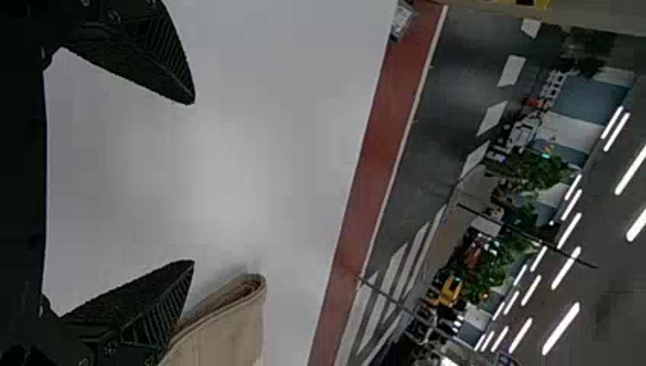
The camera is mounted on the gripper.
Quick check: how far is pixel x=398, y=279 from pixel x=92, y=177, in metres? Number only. 5.90
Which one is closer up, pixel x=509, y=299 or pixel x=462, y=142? pixel x=462, y=142
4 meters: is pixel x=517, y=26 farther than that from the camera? yes
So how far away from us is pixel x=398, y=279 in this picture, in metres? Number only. 5.71
